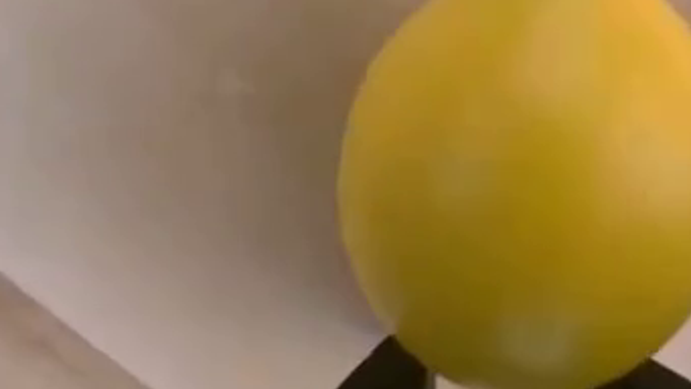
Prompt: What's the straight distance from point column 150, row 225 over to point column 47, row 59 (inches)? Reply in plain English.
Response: I'd say 1.1 inches.

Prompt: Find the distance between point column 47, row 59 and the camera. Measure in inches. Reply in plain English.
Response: Around 3.8 inches.

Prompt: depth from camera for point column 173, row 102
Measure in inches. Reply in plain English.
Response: Maybe 3.9 inches.

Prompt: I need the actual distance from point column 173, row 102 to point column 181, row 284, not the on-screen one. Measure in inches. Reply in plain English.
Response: I'd say 1.2 inches.

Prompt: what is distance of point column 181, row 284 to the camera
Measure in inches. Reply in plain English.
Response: About 4.4 inches.

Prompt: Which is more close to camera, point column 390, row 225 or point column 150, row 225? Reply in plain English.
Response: Point column 390, row 225 is nearer.

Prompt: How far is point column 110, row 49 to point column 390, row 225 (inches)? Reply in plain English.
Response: They're about 2.0 inches apart.

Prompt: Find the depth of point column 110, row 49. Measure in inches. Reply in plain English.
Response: 3.8 inches, roughly.

